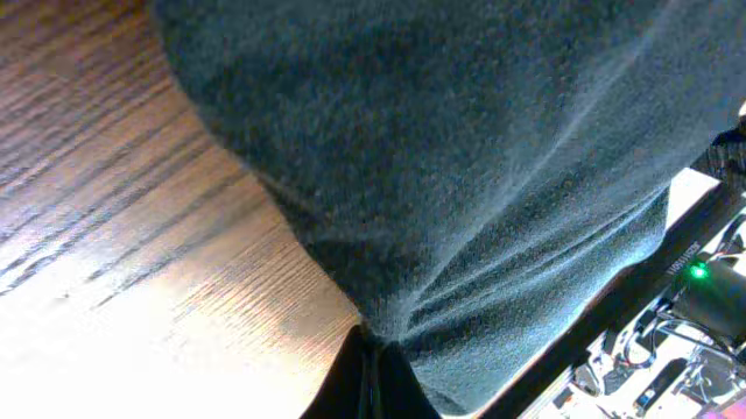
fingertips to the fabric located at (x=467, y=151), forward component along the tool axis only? Approx. 17 millimeters
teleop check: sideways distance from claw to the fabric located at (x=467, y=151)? 23 millimeters right
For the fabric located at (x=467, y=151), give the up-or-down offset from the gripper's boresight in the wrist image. 45 millimeters up
